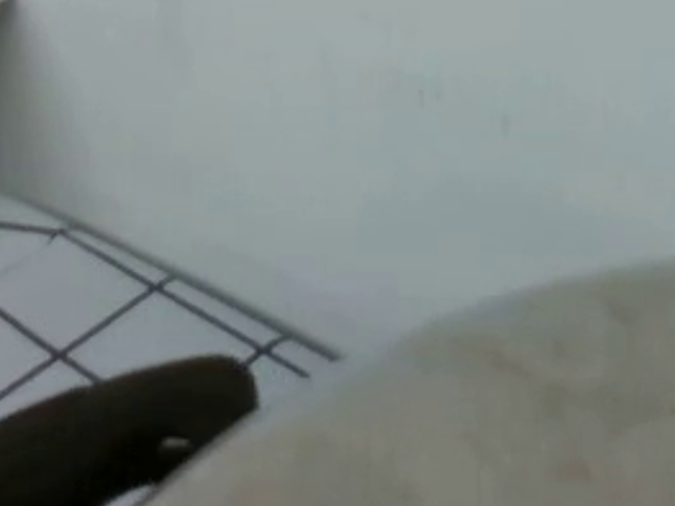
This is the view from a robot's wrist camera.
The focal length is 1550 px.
In this image, the depth of the surface at (352, 211) is roughly 47.4 cm.
The surface at (52, 232) sits 55.9 cm from the camera.
The camera sees the surface at (160, 16) at a depth of 50.0 cm.
The camera is separated from the surface at (668, 62) by 37.5 cm.
Between the surface at (586, 116) and the surface at (337, 160), the one that comes first in depth is the surface at (586, 116).
In this image, the depth of the surface at (571, 263) is roughly 42.6 cm.
Measured in 3D, the distance from the surface at (571, 263) to the surface at (52, 232) is 21.2 cm.
